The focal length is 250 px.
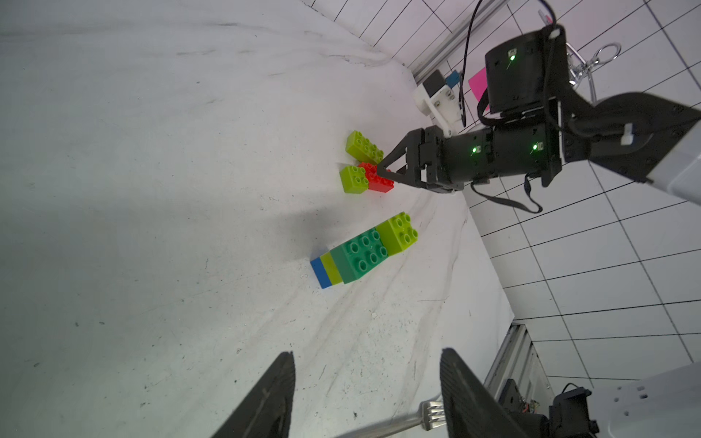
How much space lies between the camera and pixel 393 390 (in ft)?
0.957

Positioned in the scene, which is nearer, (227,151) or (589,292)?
(227,151)

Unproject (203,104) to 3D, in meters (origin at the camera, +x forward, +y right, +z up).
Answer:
(0.243, -0.158, 0.107)

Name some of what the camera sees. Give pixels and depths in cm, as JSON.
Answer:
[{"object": "lime square", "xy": [364, 254], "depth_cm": 23.1}]

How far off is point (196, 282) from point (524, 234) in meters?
0.683

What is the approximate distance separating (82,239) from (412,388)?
0.344 m

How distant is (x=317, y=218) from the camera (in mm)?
297

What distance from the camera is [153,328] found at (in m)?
0.165

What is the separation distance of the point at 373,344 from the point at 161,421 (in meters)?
0.200

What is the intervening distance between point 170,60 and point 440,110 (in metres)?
0.309

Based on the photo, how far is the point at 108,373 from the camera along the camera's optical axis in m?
0.146

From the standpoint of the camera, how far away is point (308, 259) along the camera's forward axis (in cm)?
26.9

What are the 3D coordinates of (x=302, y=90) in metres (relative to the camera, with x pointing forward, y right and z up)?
(0.358, -0.088, 0.177)

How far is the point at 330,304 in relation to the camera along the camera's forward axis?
10.63 inches

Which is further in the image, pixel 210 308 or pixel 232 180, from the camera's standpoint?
pixel 232 180

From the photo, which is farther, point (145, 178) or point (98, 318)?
point (145, 178)

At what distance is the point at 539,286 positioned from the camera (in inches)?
23.94

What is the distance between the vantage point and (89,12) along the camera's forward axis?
20.0 centimetres
